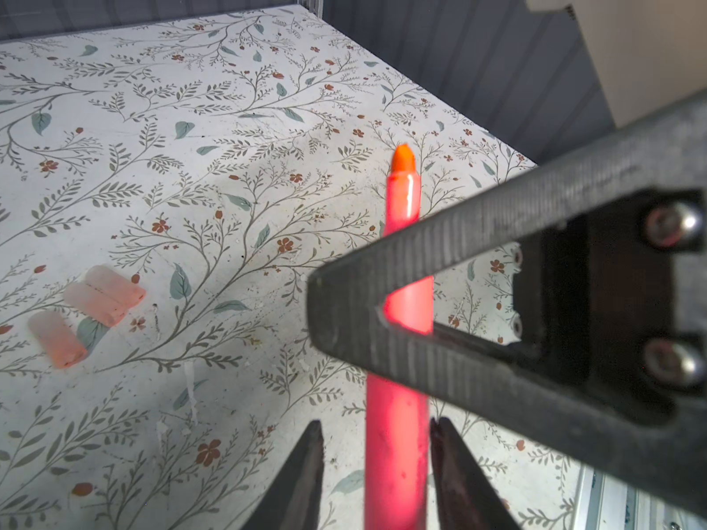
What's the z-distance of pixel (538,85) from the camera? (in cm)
45.9
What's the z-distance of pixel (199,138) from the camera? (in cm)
34.6
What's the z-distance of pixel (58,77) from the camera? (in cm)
35.1
